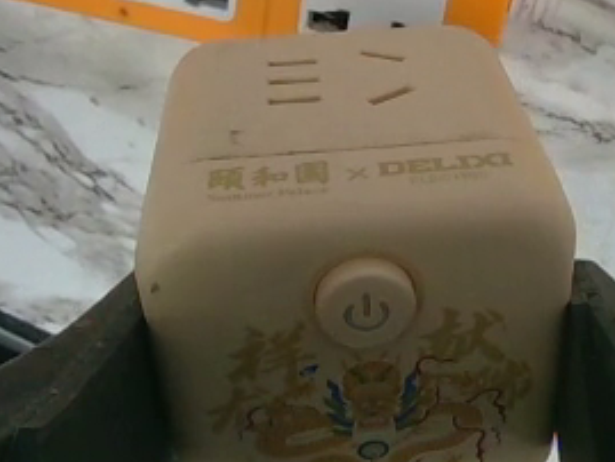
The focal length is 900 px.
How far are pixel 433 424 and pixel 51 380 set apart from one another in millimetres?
53

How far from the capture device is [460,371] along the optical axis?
12.2 cm

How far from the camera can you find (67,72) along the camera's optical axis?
0.278 meters

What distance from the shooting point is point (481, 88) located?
13.0 centimetres

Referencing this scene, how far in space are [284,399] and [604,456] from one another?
0.043 meters

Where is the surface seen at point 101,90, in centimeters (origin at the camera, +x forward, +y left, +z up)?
(27.8, 6.1, 4.3)

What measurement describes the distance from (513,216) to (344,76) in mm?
39

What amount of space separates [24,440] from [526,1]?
0.603 ft

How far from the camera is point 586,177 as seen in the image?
0.824 feet

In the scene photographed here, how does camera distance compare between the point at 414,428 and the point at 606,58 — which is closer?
the point at 414,428

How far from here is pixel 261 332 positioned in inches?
4.61

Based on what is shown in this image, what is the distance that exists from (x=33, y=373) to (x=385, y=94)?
0.199ft

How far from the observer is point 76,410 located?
3.68 inches

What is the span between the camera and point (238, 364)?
120 millimetres

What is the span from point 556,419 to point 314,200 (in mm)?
51

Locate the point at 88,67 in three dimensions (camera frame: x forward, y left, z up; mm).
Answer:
(275, 65, 49)

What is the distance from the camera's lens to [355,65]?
0.138 meters

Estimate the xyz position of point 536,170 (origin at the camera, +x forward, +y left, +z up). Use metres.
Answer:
(0.114, -0.030, 0.008)

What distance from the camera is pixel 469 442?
129 mm
